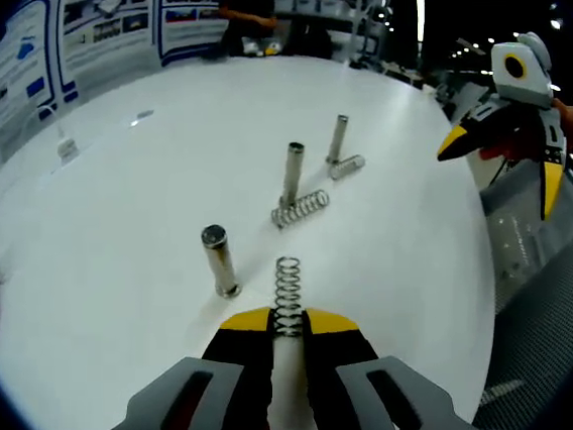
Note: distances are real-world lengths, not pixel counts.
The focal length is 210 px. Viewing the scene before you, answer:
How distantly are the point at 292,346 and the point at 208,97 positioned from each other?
45.6cm

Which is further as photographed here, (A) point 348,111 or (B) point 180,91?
(B) point 180,91

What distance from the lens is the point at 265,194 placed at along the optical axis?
7.63 inches

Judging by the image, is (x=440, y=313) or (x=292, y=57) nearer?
(x=440, y=313)

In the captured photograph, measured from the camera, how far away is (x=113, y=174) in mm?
193

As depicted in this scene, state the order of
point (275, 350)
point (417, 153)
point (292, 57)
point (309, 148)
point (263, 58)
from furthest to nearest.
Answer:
point (292, 57)
point (263, 58)
point (417, 153)
point (309, 148)
point (275, 350)

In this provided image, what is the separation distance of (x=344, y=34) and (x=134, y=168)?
9.427ft

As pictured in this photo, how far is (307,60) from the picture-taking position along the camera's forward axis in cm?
107.8

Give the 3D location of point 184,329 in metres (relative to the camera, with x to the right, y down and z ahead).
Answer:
(-0.062, 0.071, 0.107)

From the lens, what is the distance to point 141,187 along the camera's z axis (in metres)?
0.183

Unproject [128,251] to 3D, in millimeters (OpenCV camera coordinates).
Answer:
(-125, 30, 135)

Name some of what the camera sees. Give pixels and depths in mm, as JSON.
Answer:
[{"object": "held spring", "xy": [288, 287], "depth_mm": 134}]

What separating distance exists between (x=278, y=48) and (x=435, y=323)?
164.4 cm

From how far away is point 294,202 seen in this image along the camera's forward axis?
0.602 feet

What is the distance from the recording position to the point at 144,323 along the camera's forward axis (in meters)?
0.103

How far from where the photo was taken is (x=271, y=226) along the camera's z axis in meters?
0.170

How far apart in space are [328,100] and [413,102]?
0.491m

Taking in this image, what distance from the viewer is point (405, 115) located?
18.12 inches
